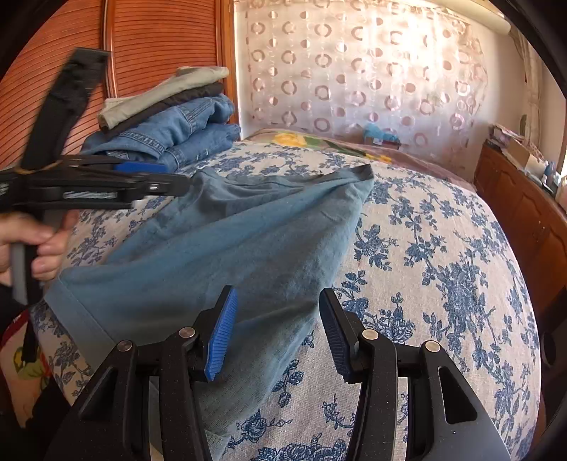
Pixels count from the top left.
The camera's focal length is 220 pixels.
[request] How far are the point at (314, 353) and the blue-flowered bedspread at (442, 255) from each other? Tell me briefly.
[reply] distance from the point at (314, 353) to the blue-flowered bedspread at (442, 255) is roughly 161 millimeters
